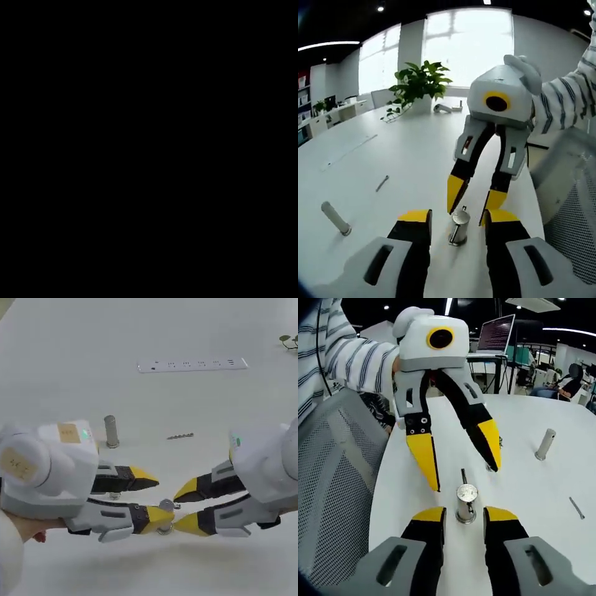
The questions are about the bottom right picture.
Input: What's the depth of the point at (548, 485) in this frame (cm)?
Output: 16.8 cm
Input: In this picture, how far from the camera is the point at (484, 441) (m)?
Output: 0.114 m
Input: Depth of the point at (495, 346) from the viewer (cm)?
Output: 48.2 cm
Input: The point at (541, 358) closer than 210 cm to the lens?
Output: No
